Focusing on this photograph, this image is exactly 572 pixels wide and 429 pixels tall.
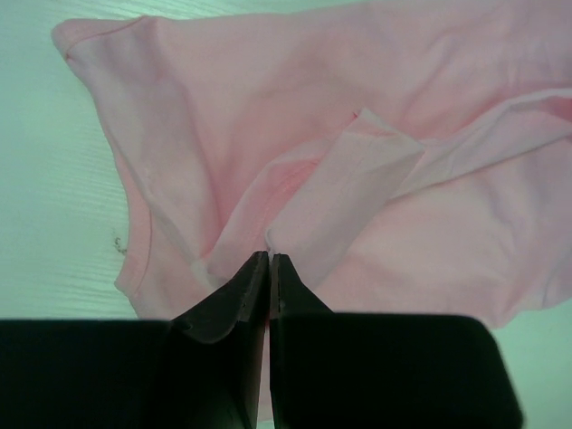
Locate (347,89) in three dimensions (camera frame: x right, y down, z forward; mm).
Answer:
(42, -87, 247)

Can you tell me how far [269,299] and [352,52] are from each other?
21.0 centimetres

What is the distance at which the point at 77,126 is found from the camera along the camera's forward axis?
21.9cm

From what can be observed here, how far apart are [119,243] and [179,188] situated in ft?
0.189

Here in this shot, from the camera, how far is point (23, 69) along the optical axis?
0.689ft

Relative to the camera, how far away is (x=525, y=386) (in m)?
0.309

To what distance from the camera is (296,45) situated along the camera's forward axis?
0.783 ft

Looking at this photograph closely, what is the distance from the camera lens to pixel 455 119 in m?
0.264

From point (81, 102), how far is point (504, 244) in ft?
1.069

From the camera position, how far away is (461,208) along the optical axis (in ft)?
0.904

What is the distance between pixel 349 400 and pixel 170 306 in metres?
0.229

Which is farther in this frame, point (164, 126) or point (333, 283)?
point (333, 283)

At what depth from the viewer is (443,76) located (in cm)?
25.9

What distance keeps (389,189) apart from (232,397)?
8.21 inches

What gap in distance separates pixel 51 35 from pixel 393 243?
26.2cm

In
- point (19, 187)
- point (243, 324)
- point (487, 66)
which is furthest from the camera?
point (487, 66)

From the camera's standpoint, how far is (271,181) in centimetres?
21.2

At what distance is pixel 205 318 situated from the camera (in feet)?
0.259

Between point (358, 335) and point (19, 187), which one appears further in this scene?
point (19, 187)

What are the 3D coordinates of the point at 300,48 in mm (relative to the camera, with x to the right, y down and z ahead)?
(10, -112, 239)

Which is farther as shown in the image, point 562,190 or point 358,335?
point 562,190

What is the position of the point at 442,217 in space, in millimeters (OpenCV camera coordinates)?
(121, 3, 273)

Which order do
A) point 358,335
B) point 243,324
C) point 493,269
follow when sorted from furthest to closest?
point 493,269
point 243,324
point 358,335
